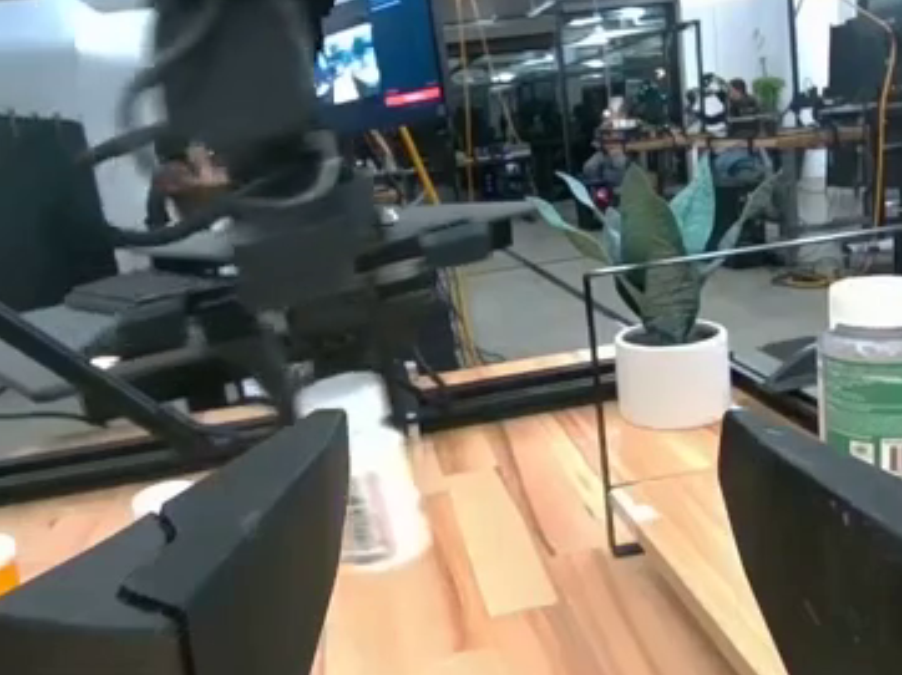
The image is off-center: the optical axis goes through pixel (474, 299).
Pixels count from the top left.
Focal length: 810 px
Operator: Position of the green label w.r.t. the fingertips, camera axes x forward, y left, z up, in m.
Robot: [0.306, -0.203, -0.032]
